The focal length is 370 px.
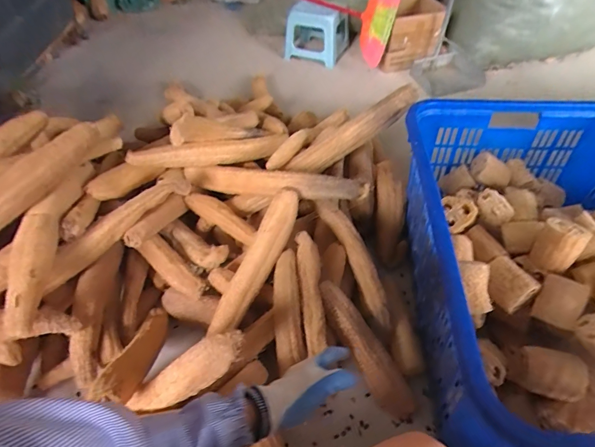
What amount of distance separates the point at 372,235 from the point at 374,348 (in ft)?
1.253

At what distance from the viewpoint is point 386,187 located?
3.627 feet

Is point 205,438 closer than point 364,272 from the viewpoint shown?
Yes

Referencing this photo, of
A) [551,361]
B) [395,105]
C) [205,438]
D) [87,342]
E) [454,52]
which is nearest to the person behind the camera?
[205,438]

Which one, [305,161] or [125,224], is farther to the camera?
[305,161]

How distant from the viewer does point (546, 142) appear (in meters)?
1.028

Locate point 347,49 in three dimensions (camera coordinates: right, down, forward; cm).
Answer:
(27.8, -97.4, 210.0)

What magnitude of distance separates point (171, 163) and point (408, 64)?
4.634ft

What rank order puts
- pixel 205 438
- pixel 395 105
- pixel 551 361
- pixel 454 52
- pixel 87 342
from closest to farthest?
pixel 205 438, pixel 551 361, pixel 87 342, pixel 395 105, pixel 454 52

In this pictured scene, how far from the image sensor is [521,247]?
843 mm

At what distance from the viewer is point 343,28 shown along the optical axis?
1.948 metres

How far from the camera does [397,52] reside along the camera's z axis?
1.860 meters

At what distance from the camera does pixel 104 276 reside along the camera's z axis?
948mm

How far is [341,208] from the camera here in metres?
1.019

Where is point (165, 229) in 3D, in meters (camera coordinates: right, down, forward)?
(-0.365, 0.016, 1.039)

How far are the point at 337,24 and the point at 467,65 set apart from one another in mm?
684

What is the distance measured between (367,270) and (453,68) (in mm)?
1491

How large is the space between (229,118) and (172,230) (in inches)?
15.54

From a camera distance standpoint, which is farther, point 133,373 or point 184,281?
point 184,281

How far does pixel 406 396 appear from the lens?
0.877 meters

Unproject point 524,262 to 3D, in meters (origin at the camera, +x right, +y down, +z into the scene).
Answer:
(0.487, 0.082, 0.802)

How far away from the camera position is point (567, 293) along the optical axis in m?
0.710

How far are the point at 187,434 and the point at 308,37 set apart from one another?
2.093m
